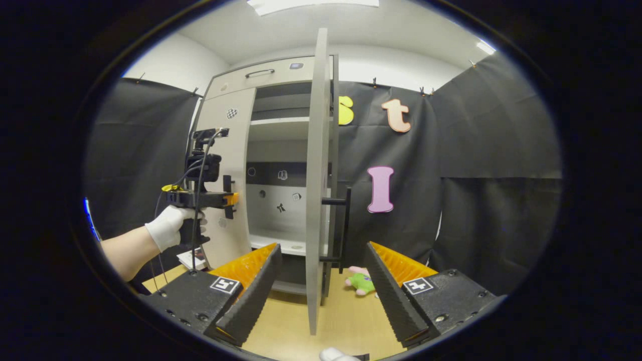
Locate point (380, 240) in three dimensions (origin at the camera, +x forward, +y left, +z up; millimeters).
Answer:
(949, -386, -422)

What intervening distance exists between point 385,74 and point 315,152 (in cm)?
136.0

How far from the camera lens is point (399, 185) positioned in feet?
3.02

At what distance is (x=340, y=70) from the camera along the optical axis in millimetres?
978

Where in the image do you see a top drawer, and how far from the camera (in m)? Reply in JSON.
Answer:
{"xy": [261, 75], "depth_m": 0.417}

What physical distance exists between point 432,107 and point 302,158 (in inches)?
43.13

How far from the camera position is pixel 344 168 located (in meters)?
0.95

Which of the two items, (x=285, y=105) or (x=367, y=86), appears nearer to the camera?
(x=285, y=105)

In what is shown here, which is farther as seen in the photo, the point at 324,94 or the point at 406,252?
the point at 406,252

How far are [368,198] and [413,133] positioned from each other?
22.91 inches

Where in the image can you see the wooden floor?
(291, 326)

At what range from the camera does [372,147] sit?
0.92m

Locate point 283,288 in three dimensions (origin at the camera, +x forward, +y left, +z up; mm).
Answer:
(503, 152, -469)

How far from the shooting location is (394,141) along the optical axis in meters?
0.93

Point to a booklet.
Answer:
(187, 259)

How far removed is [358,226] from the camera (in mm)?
953

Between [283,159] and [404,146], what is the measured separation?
737 millimetres

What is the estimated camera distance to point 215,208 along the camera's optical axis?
453mm

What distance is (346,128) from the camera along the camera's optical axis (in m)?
0.96

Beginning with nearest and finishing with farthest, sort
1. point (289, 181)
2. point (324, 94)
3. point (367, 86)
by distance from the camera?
1. point (324, 94)
2. point (289, 181)
3. point (367, 86)
